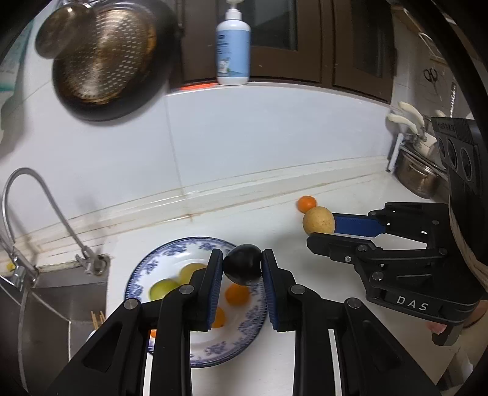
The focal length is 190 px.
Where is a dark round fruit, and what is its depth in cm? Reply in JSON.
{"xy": [241, 266], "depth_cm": 11.6}
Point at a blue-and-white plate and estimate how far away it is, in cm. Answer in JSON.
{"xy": [210, 348], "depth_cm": 18.3}
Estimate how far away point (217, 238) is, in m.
0.322
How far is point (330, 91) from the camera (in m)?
0.353
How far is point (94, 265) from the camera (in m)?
0.266
